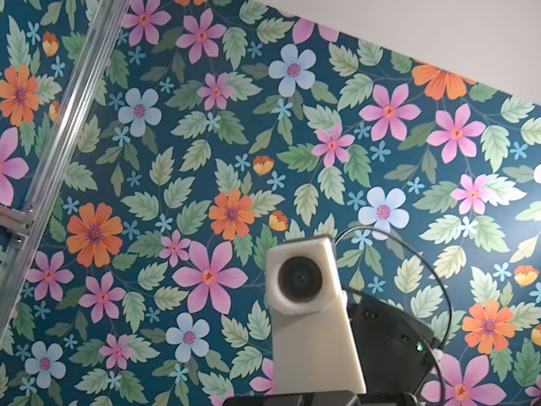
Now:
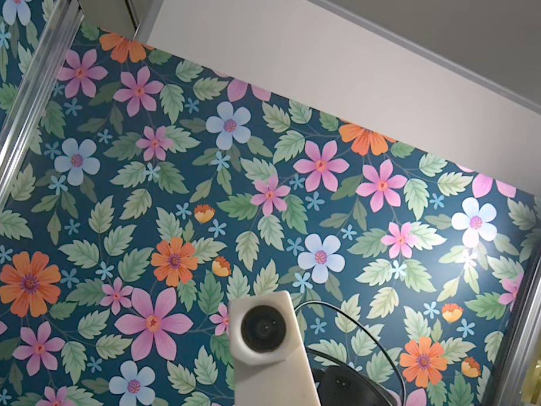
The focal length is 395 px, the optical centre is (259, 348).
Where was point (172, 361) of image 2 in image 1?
[227, 315]
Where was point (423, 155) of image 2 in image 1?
[506, 98]
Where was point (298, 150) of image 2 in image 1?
[365, 96]
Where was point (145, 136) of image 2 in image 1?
[206, 83]
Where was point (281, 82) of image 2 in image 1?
[349, 22]
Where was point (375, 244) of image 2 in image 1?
[444, 198]
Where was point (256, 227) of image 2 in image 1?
[317, 179]
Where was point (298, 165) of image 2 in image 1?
[364, 112]
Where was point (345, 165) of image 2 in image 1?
[416, 112]
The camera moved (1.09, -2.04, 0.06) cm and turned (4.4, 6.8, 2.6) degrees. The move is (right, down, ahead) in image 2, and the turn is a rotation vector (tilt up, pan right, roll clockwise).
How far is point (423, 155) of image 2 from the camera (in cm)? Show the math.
In image 1: (506, 98)
Lens distortion: small, but non-square pixels can throw off triangulation
Depth ≈ 75.5 cm
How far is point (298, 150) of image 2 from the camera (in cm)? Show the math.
In image 1: (365, 96)
Lens distortion: small, but non-square pixels can throw off triangulation
Depth ≈ 75.3 cm
